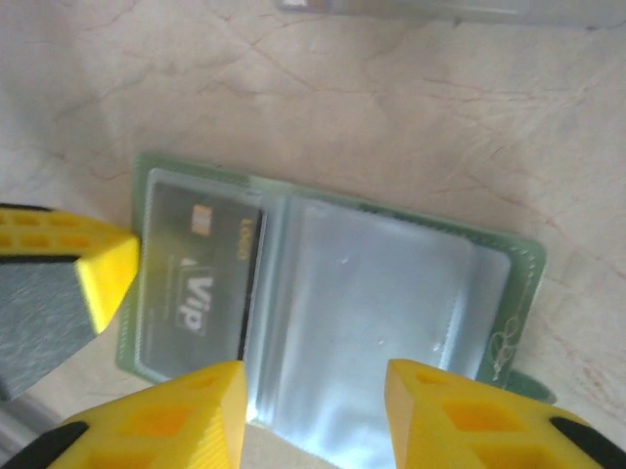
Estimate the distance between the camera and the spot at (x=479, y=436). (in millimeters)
59

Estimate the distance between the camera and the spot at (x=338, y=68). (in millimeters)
129

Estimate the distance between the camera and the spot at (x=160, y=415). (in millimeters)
72

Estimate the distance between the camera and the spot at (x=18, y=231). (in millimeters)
136

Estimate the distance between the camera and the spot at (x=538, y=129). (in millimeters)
110

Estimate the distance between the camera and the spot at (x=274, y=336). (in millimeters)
145

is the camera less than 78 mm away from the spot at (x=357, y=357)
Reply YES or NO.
NO

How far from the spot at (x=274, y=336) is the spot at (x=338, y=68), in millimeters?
98

